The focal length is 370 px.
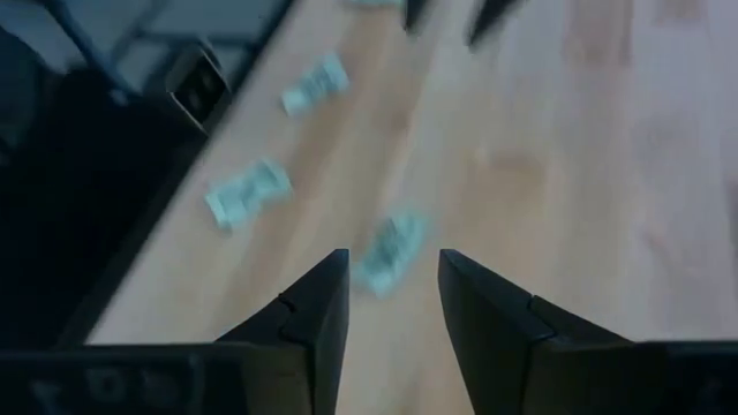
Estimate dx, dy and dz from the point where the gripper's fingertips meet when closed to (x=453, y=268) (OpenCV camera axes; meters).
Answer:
(0.011, -0.003, -0.016)

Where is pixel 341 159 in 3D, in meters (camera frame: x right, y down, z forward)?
(-0.016, -0.030, 0.247)

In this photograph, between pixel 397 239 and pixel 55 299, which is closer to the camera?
pixel 397 239

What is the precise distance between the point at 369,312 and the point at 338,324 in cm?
11.5

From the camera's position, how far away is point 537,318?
0.219ft

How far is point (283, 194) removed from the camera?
23.9 centimetres

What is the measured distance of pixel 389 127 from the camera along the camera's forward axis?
25.4 cm

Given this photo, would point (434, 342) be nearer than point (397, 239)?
Yes

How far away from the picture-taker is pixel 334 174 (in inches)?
9.54

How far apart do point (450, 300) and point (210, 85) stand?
0.239m

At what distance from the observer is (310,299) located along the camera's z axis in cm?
7.3

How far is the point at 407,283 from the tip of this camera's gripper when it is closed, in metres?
0.093

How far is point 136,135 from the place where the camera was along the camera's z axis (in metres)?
0.290

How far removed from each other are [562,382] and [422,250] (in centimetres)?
15.2

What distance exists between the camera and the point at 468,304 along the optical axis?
85mm

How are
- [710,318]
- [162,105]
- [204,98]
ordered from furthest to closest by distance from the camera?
[204,98] → [162,105] → [710,318]

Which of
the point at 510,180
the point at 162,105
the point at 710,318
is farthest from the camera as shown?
the point at 162,105

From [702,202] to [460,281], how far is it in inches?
7.28

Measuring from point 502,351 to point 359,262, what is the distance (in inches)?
5.50

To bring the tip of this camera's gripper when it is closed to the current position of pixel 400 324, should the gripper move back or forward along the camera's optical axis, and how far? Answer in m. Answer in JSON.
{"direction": "forward", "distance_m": 0.079}

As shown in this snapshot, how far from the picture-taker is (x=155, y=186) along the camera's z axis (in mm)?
262

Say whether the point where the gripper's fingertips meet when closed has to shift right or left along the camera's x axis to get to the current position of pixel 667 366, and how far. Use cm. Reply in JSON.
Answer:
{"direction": "right", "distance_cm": 2.0}

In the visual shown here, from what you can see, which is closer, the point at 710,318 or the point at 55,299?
the point at 710,318

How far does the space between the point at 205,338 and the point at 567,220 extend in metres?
0.205

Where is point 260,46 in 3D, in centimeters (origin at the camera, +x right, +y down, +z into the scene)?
(-9.2, -13.8, 32.4)

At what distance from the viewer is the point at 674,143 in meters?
0.211

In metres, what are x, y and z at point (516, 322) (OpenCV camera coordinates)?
(0.026, 0.021, 0.066)
